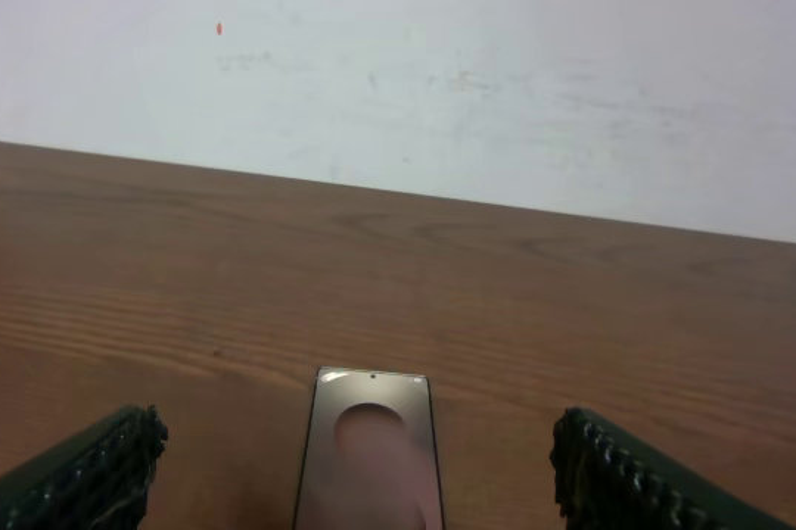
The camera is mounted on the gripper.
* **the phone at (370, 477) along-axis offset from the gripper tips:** 117 mm.
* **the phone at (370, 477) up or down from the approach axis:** Down.
